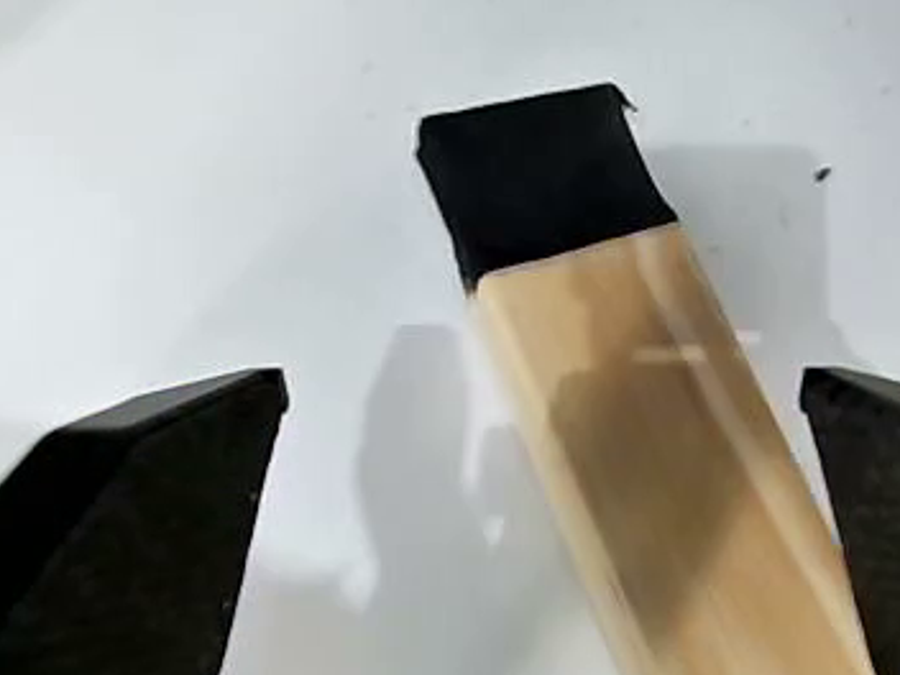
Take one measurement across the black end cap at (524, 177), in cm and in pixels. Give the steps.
Real size ≈ 4.1 cm
Edges: (435, 206), (634, 142)
Apparent size = √((634 - 435)² + (206 - 142)²) = 209 px
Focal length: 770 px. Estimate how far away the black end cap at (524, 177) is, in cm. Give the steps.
Depth = focal length × real size / apparent size = 770 × 4.1 / 209 = 15.1 cm
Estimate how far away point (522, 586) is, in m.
0.135
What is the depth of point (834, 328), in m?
0.150
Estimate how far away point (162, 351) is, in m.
0.134
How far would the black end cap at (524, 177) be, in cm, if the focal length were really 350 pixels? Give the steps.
Depth = focal length × real size / apparent size = 350 × 4.1 / 209 = 6.9 cm
